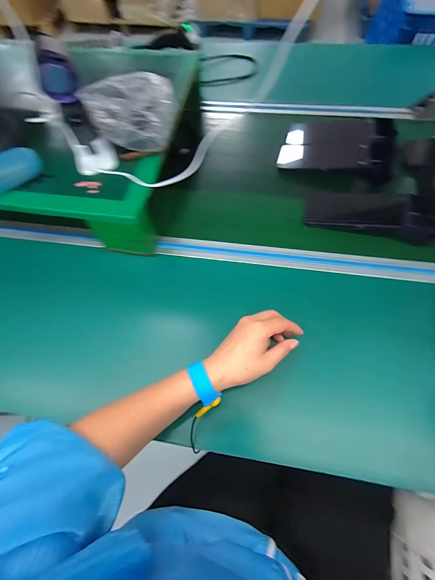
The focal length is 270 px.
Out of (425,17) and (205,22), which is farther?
(205,22)

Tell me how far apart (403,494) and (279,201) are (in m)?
0.69

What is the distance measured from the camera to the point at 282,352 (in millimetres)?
360

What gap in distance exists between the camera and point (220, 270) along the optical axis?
1.22 meters

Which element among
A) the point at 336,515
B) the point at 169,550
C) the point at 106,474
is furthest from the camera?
the point at 336,515

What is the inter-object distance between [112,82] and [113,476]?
2.031 ft

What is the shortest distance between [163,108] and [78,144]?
0.508 feet

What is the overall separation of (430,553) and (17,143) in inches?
36.51

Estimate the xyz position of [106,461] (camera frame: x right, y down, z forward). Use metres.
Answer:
(-0.111, 0.172, 0.269)

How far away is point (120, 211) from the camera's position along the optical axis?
0.42 metres

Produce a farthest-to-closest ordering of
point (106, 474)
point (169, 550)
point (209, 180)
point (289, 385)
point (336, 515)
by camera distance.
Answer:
1. point (209, 180)
2. point (289, 385)
3. point (336, 515)
4. point (169, 550)
5. point (106, 474)

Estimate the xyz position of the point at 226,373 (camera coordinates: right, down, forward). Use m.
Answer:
(0.011, 0.102, 0.328)

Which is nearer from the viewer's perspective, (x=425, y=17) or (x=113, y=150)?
(x=113, y=150)

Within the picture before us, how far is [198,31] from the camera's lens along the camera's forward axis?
2106 mm

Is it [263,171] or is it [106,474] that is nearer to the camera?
[106,474]

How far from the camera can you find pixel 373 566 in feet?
1.34

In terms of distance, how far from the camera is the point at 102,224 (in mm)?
449

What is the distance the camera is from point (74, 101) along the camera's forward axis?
1.219ft

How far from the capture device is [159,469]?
70.6 centimetres

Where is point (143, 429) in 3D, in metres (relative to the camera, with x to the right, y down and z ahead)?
(-0.084, 0.159, 0.306)

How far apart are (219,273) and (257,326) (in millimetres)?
896

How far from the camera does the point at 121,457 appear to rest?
0.983 feet
